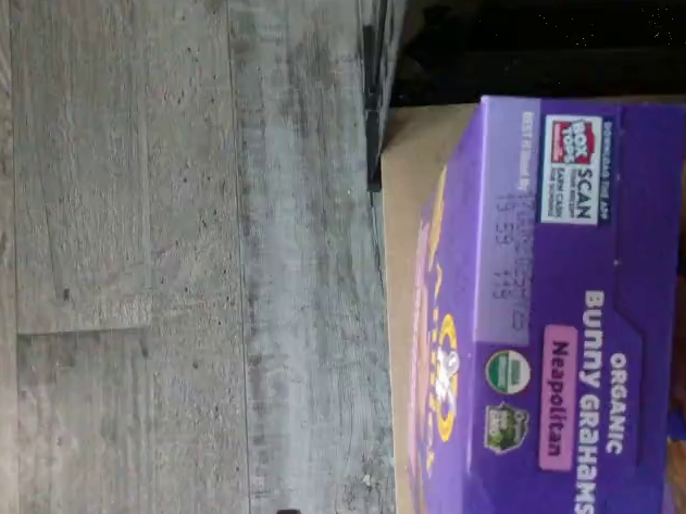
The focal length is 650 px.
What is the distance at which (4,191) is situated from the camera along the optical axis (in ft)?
1.399

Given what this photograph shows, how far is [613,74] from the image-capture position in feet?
1.046

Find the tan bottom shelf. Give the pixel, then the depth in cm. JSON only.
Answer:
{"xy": [403, 202], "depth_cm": 35.2}

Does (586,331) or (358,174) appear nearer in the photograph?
(586,331)

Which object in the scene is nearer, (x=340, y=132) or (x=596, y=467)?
(x=596, y=467)

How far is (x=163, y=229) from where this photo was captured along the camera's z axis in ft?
1.392

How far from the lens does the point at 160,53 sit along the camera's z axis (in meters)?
0.435

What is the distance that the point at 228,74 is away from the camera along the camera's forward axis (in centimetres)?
43.4

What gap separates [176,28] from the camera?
1.433ft

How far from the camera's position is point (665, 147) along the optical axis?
5.85 inches

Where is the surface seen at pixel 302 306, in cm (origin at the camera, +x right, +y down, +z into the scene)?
(-2.6, 3.2, 42.0)

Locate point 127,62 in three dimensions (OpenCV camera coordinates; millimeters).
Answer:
(-140, -126, 434)

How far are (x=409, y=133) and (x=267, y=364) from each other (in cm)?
17.1

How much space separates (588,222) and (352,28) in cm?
32.8

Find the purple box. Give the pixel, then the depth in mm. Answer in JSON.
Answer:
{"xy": [550, 323], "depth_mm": 146}

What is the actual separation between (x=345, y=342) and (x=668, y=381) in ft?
0.933

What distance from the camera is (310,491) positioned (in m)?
0.410

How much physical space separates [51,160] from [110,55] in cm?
7.8
